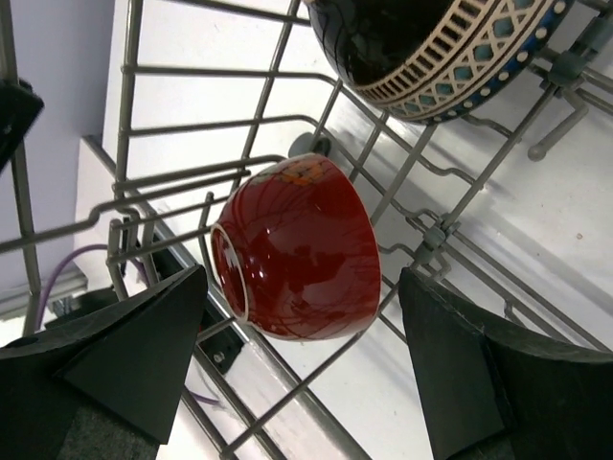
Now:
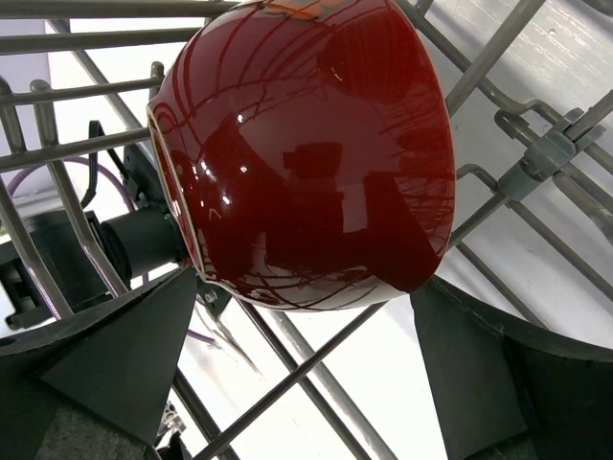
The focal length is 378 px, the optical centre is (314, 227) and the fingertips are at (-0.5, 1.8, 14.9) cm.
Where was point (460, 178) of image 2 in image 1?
[392, 252]
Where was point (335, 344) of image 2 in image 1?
[321, 370]
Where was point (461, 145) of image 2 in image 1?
[387, 234]
